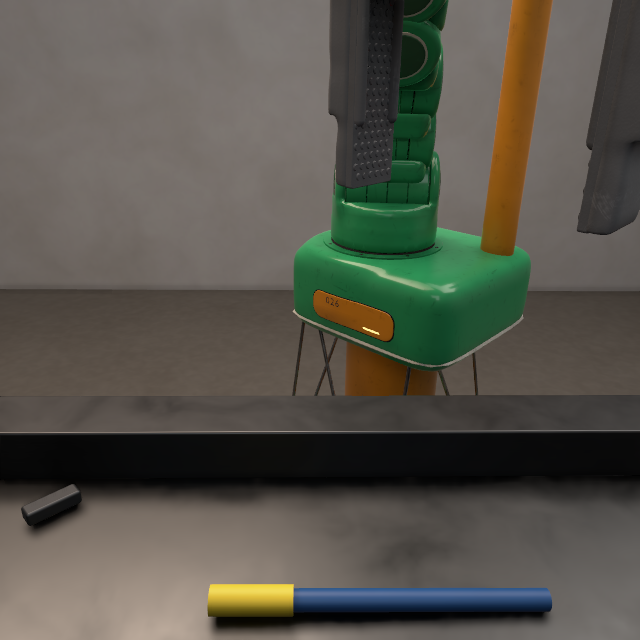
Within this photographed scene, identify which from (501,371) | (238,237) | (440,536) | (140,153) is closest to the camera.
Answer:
(440,536)

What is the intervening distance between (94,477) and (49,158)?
111.53 inches

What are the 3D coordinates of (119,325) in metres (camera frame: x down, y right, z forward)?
(0.026, -0.932, 2.702)

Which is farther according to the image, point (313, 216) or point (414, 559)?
point (313, 216)

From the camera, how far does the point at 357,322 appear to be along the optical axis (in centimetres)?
86.7

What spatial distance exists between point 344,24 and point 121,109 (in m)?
2.84

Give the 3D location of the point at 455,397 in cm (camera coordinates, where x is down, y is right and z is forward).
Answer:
(6.0, 10.4, 44.8)

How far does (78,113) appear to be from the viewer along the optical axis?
275.7 centimetres

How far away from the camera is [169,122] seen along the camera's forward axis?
2.78 meters

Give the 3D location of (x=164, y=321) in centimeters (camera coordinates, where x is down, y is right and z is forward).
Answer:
(0.7, -73.6, 275.1)

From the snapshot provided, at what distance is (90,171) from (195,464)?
110.07 inches

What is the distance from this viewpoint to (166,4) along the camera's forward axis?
2.58 m

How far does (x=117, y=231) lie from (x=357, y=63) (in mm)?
2982

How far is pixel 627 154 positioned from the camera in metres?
0.17

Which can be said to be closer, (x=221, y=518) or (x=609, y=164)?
(x=609, y=164)

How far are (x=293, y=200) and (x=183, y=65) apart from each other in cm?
80.0

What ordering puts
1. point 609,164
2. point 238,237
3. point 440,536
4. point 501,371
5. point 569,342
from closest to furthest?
1. point 609,164
2. point 440,536
3. point 501,371
4. point 569,342
5. point 238,237

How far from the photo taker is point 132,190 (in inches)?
114.59

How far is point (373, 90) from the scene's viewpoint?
23.9cm

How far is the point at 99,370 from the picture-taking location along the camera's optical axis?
2311mm

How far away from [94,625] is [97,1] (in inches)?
113.62

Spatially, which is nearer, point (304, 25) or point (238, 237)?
point (304, 25)

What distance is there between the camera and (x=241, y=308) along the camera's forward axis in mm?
2908
